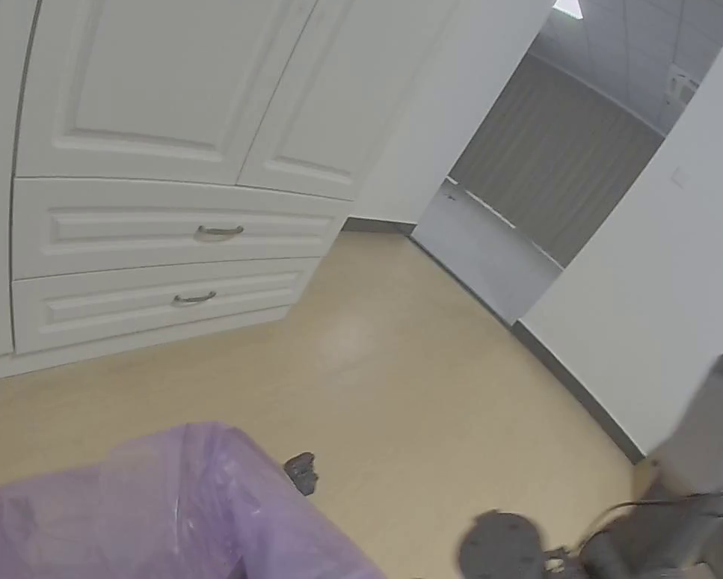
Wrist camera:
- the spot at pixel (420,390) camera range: 134 cm.
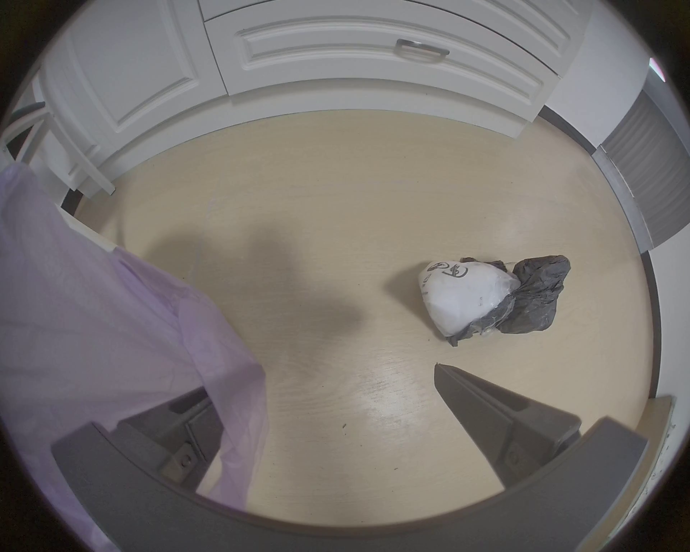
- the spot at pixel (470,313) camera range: 14 cm.
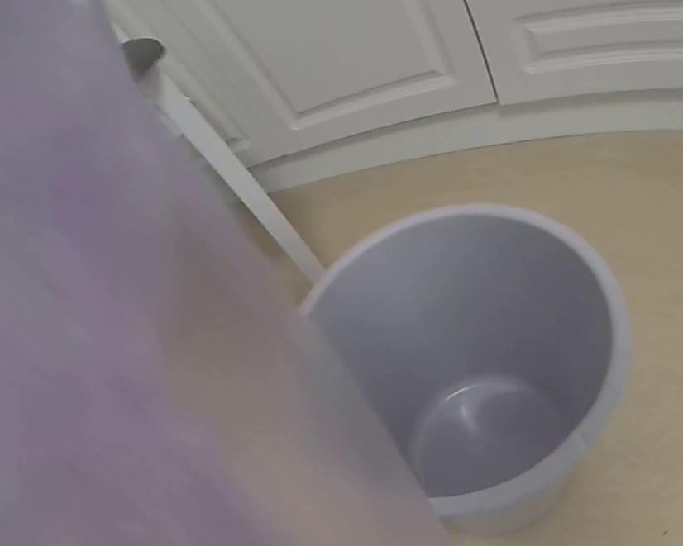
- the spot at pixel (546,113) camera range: 67 cm.
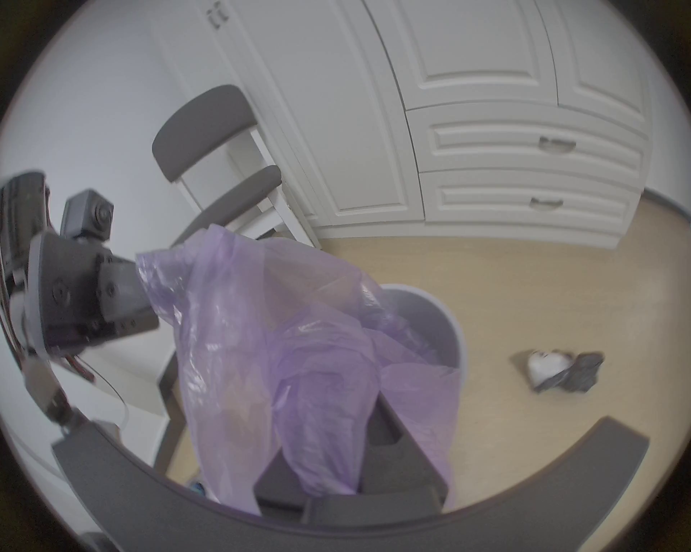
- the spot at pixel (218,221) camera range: 32 cm.
